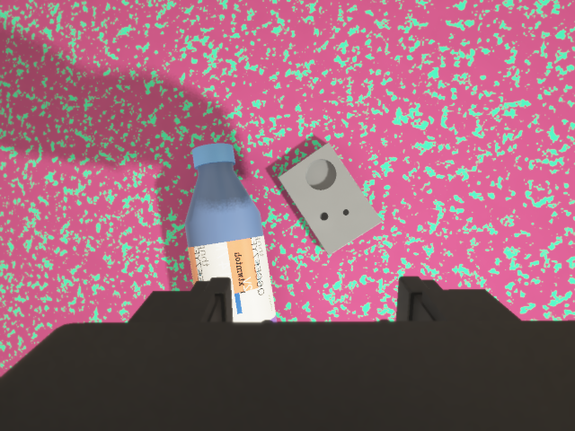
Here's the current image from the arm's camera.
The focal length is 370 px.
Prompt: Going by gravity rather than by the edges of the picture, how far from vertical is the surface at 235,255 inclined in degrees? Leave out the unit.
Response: 58

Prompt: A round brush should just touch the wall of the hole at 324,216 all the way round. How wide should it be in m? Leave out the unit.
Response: 0.006

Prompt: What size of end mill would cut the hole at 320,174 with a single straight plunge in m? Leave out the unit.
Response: 0.023

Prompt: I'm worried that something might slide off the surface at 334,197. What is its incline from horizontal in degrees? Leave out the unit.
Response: 0

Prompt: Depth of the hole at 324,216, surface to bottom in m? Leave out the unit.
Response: 0.008

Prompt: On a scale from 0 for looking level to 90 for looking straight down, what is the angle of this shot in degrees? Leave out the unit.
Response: 78

